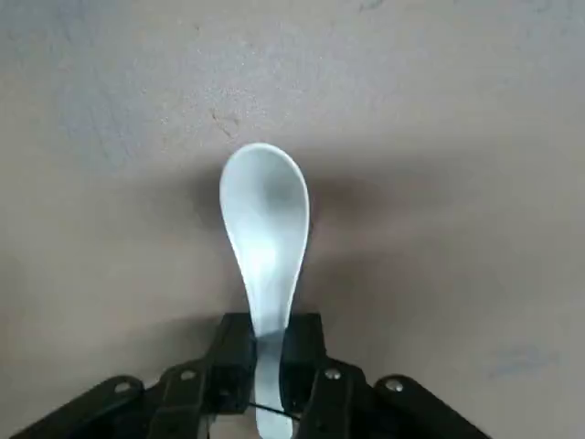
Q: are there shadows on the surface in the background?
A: yes, there are soft shadows on it.
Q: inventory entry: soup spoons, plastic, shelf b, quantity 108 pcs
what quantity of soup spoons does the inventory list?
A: 108 pcs
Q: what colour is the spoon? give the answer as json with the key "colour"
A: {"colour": "white"}
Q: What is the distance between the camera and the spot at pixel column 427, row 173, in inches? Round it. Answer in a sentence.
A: That's 6 inches.
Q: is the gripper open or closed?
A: closed on the spoon
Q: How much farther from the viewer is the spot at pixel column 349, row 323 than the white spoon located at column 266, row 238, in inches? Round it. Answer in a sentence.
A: That's about 1 inch.
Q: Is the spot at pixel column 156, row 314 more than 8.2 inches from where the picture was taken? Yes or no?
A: no
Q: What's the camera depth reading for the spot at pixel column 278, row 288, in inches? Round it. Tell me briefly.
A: 6 inches.
